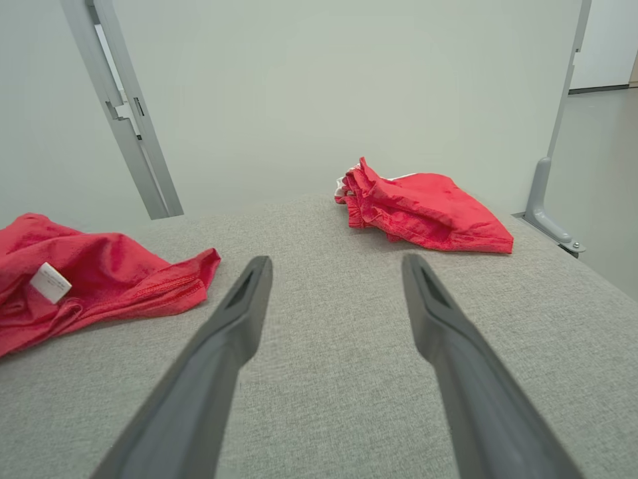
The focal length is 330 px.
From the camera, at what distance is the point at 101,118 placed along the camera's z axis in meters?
0.647

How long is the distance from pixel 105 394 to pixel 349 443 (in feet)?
0.542

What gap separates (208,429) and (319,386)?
16.6 cm

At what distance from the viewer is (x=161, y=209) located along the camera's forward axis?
0.763 metres

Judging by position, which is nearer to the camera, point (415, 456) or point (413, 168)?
point (415, 456)

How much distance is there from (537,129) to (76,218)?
1141mm

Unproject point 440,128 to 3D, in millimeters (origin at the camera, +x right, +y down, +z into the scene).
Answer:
(291, -268, 780)

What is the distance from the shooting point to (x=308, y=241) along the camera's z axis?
1.191 feet

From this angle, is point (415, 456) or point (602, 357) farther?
point (602, 357)

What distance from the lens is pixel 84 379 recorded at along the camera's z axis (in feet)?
0.756

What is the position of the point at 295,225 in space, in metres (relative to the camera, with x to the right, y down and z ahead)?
(-0.029, -0.017, 0.399)

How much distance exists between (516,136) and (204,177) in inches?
30.65

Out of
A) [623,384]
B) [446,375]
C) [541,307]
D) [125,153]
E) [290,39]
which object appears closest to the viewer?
[446,375]

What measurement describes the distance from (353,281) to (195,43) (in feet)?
1.901

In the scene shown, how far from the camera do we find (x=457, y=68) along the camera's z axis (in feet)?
2.352

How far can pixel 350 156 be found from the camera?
2.551 feet

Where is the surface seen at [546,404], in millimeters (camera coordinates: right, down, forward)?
(136, 99, 191)

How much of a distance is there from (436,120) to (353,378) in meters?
0.715

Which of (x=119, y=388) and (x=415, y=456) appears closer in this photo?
(x=415, y=456)

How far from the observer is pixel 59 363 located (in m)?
0.244

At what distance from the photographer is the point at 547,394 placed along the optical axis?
19.6cm

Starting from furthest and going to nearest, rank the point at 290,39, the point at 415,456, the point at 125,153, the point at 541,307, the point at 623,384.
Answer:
the point at 125,153, the point at 290,39, the point at 541,307, the point at 623,384, the point at 415,456

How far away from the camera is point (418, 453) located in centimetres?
17.9
